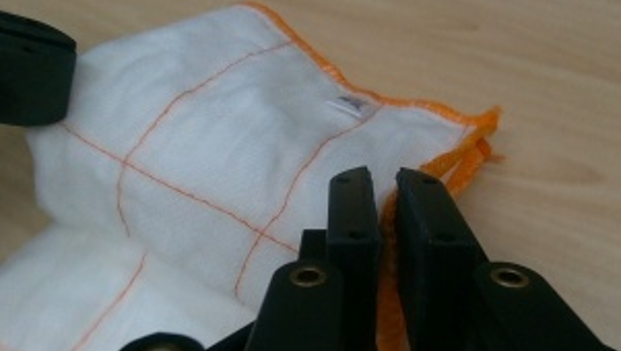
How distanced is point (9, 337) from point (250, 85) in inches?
4.38

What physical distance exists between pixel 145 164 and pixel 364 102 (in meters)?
0.091

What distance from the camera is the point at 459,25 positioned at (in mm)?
212

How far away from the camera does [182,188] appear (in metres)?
0.123

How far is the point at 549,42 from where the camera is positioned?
0.649 ft

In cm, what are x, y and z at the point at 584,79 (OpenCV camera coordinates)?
(11.6, -4.1, 18.3)

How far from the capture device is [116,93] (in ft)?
0.439

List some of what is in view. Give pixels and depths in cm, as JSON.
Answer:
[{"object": "cloth", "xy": [211, 147], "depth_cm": 12.6}]

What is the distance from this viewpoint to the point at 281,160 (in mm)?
128

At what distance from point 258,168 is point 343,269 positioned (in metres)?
0.055

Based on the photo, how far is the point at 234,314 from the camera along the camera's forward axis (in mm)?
127

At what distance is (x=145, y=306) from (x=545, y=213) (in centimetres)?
13.4

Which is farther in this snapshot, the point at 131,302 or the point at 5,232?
the point at 5,232

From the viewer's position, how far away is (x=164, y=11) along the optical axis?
0.245 m

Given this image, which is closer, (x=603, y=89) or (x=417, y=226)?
(x=417, y=226)

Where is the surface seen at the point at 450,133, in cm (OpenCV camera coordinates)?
(5.3, -1.6, 16.6)

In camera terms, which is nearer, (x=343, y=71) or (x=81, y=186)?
(x=81, y=186)

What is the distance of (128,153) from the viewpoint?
0.127 metres
